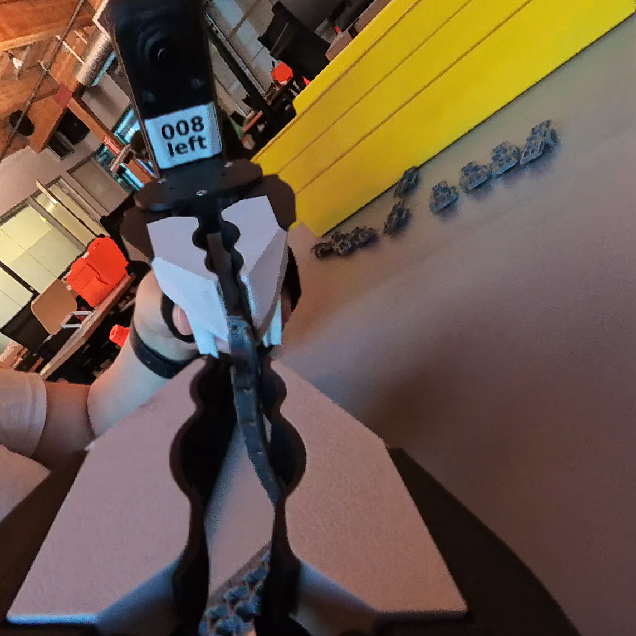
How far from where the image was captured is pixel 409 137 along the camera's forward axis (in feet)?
1.39

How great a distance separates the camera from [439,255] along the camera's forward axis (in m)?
0.30

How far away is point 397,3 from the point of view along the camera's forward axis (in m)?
0.54

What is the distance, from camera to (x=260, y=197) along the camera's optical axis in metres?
0.24

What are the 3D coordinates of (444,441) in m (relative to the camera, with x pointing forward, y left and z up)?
(0.180, -0.048, -0.051)

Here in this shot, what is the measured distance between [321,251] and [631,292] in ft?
0.92

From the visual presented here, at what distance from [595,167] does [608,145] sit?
0.052 ft

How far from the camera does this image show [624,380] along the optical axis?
157mm

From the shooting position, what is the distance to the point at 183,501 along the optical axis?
74 mm

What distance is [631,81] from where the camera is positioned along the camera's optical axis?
0.31 meters

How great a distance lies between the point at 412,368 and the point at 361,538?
0.526 feet

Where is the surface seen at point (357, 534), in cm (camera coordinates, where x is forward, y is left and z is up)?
(7.2, -0.6, -3.7)

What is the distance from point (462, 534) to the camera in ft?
0.25

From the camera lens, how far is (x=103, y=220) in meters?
2.37

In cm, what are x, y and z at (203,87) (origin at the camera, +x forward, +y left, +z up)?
(25.2, 6.3, 11.5)
